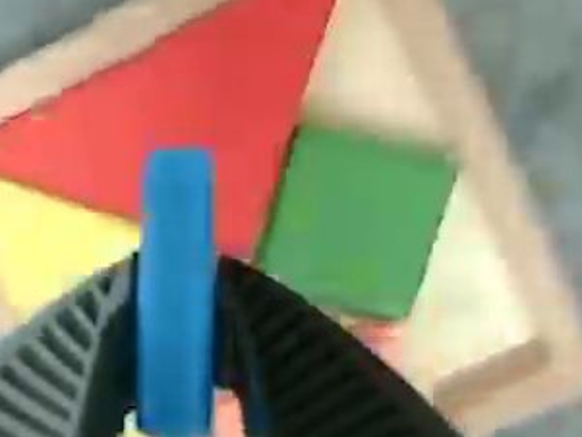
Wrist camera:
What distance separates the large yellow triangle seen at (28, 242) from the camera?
18.5 centimeters.

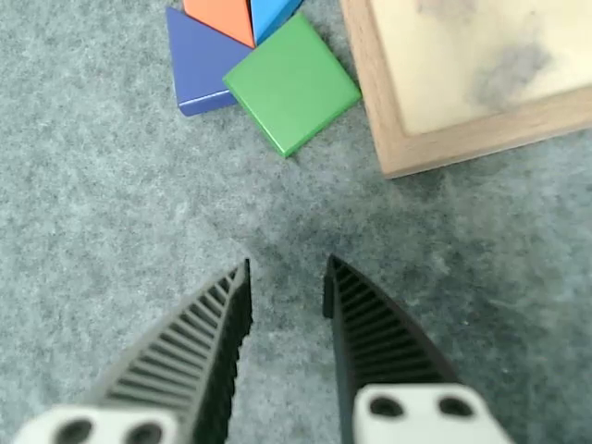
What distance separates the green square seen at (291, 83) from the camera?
14.2 centimeters.

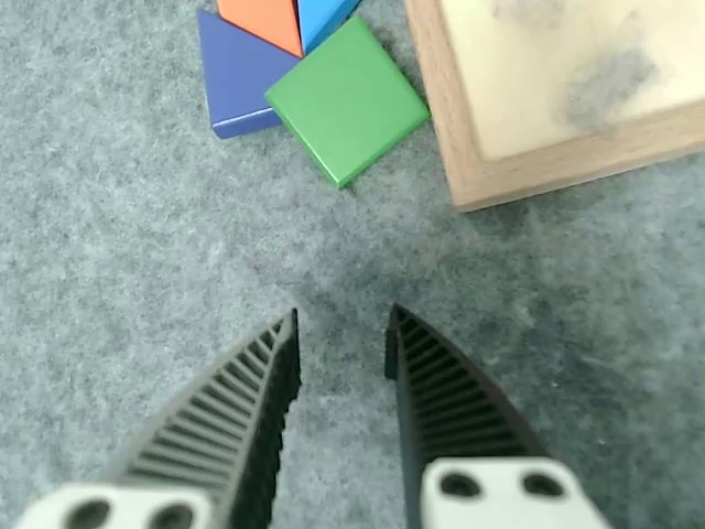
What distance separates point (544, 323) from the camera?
13.3 centimeters.

